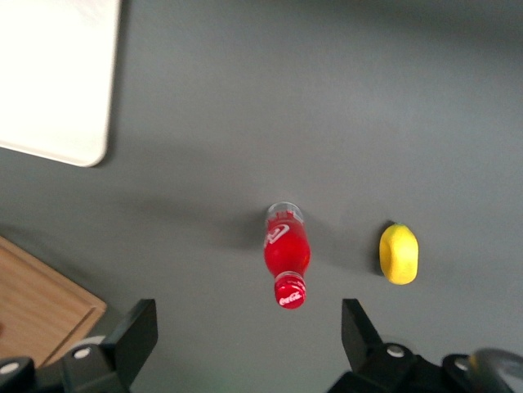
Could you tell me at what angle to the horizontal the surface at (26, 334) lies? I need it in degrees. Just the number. 89
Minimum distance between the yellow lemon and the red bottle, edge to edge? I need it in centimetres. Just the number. 11.7
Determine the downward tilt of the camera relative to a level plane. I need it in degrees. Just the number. 72
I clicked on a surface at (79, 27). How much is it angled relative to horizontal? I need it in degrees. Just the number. 2
